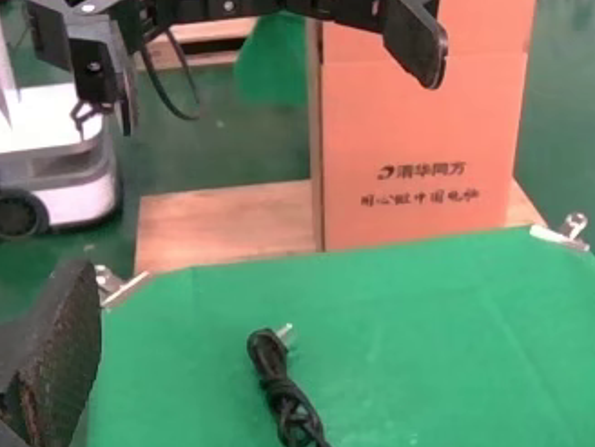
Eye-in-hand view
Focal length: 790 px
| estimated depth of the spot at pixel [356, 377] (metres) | 0.794 |
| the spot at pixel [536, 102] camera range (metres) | 2.491 |
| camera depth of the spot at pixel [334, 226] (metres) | 1.651 |
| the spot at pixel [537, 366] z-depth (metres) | 0.796 |
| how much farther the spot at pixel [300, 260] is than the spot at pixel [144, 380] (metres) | 0.166 |
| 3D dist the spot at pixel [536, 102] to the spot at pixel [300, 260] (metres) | 1.753 |
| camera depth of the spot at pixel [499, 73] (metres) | 1.473 |
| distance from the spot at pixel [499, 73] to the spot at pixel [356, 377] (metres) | 0.865 |
